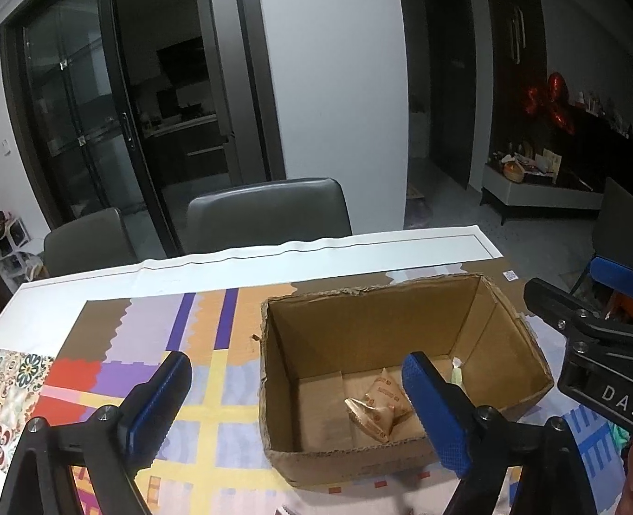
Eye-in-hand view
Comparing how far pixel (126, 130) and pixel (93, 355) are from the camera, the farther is pixel (126, 130).
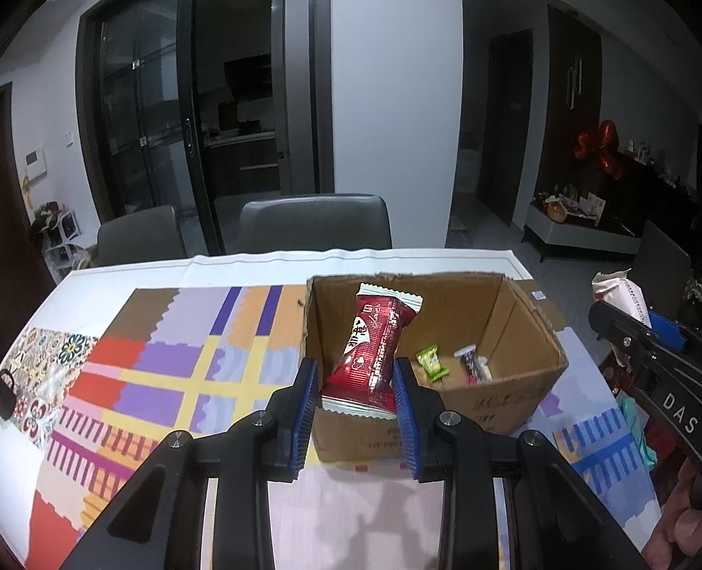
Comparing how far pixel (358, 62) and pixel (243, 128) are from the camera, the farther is pixel (243, 128).
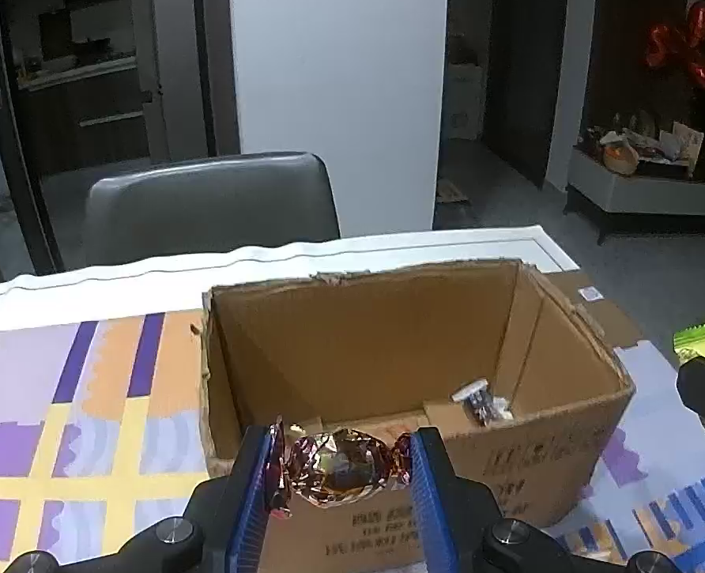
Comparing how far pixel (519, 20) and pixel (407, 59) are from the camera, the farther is pixel (519, 20).
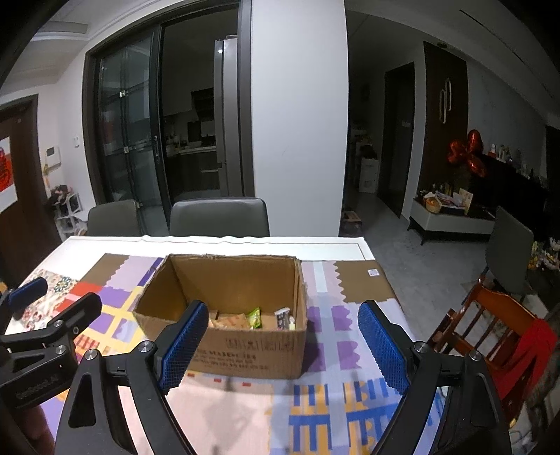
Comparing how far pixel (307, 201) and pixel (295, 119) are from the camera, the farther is pixel (307, 201).
